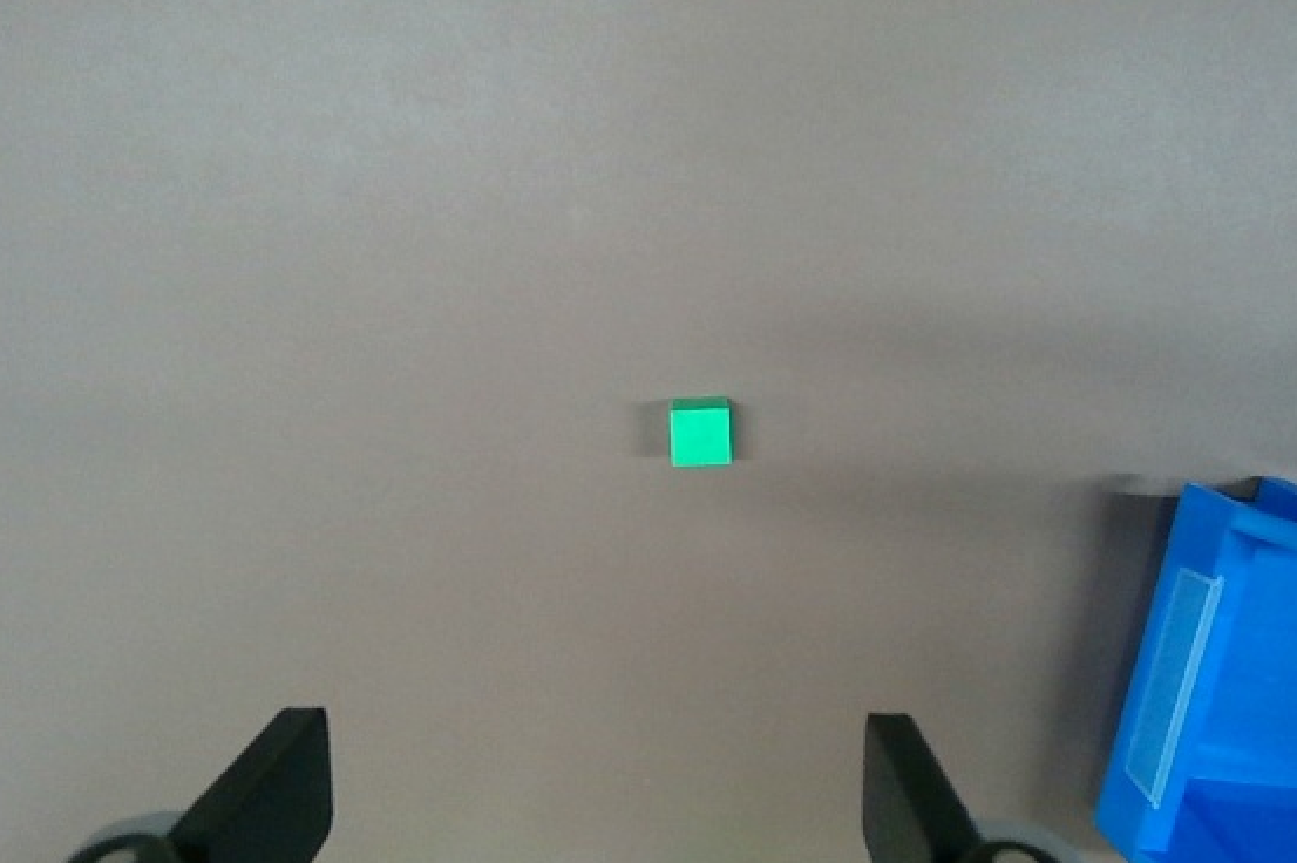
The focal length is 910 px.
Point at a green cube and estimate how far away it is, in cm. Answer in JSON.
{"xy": [700, 432], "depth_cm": 52.2}
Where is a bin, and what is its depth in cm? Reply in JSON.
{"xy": [1260, 725], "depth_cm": 56.8}
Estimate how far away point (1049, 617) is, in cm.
55.6
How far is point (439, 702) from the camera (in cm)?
58.1
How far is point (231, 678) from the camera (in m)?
0.58
